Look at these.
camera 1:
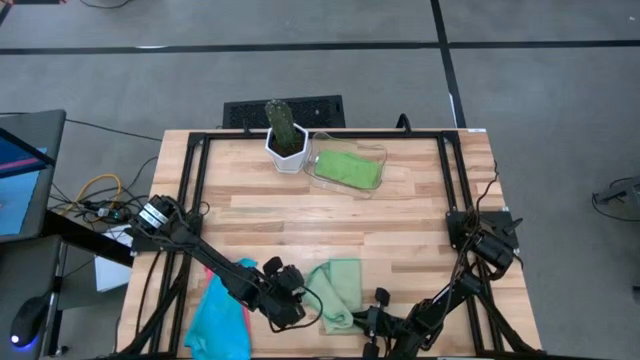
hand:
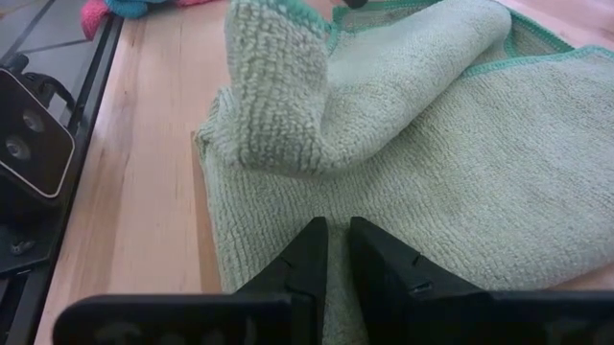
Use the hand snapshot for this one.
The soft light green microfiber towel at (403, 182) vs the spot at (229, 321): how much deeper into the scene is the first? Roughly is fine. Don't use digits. three inches
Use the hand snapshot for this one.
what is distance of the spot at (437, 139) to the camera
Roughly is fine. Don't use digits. five inches
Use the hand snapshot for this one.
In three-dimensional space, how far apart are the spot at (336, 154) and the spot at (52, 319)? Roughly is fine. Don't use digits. four inches
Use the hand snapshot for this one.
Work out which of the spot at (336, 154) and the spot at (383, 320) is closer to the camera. the spot at (383, 320)
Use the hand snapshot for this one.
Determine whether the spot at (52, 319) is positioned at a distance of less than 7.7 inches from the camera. yes
